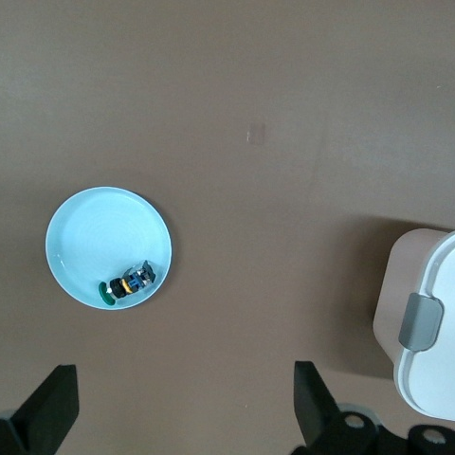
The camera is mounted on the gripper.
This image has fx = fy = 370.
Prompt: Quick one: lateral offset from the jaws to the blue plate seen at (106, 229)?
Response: About 14.8 cm to the left, I think.

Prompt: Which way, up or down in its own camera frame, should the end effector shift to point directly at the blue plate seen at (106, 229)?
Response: It has to go up to point at the blue plate seen at (106, 229).

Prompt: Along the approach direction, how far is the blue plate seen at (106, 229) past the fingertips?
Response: Looks like 39.2 cm.

